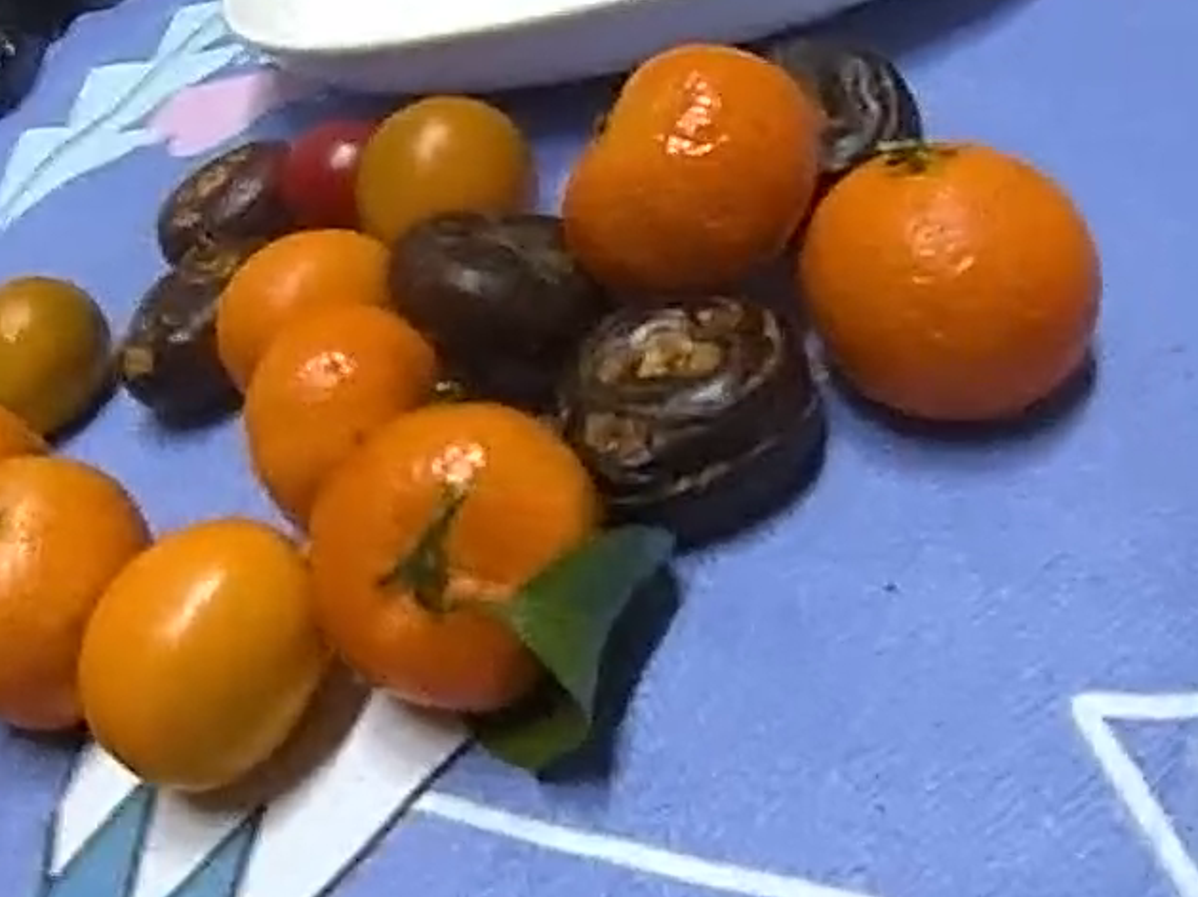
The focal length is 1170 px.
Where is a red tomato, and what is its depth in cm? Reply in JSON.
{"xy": [320, 160], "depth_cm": 23.7}
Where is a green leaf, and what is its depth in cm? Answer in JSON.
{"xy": [597, 608], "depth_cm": 14.5}
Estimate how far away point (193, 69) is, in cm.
37.1
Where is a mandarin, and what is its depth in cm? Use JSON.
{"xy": [945, 265], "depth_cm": 15.3}
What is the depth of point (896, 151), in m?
0.160
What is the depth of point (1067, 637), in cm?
14.8
